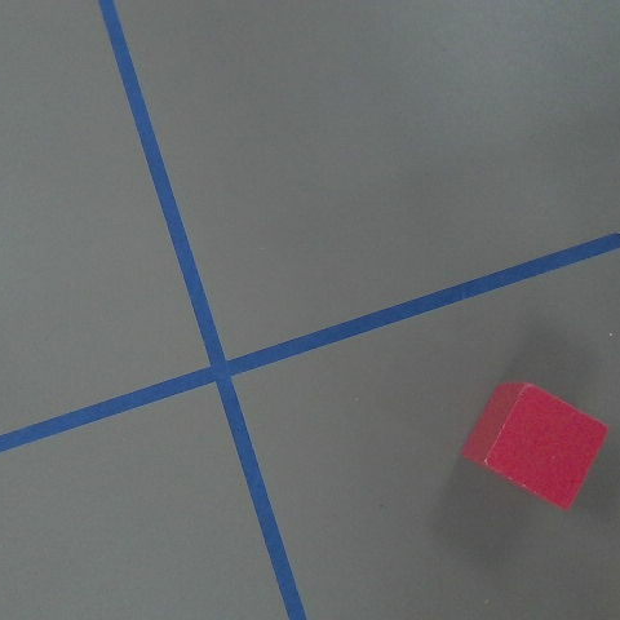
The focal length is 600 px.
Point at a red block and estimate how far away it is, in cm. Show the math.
Pixel: (531, 438)
Edge pixels: (514, 482), (558, 399)
Size in pixels = √((558 − 514)² + (482 − 399)²) = 94 px
True size ≈ 5.1 cm
Distance from the camera = focal length × true size ÷ size in pixels = 600 × 5.1 ÷ 94 = 32.6 cm
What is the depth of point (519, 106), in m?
0.392
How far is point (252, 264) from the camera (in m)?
0.386
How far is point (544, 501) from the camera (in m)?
0.365
